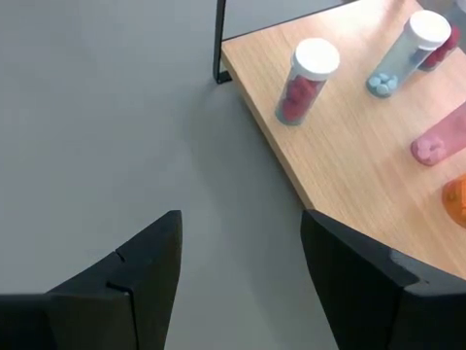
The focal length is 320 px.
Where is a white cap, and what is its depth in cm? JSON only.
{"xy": [316, 56], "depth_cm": 18.0}
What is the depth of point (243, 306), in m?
0.228
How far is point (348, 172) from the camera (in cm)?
22.1
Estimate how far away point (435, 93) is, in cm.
25.1
